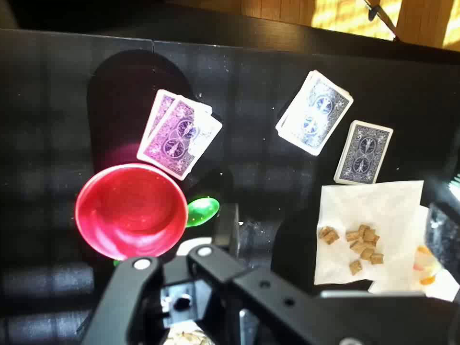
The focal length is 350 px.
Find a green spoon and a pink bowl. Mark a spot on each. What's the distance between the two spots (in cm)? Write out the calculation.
Green spoon: at (202, 207), depth ≈ 45.8 cm
Pink bowl: at (130, 211), depth ≈ 44.8 cm
Gap in the image plane ≈ 9.0 cm
Depth gap = 45.8 - 44.8 = 1.0 cm
Total distance = √(gap in the image plane² + depth gap²) = √(9.0² + 1.0²) = 9.1 cm
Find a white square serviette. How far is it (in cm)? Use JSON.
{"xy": [377, 205], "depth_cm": 52.5}
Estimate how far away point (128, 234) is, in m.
0.453
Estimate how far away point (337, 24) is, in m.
1.203
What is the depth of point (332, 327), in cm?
7.4
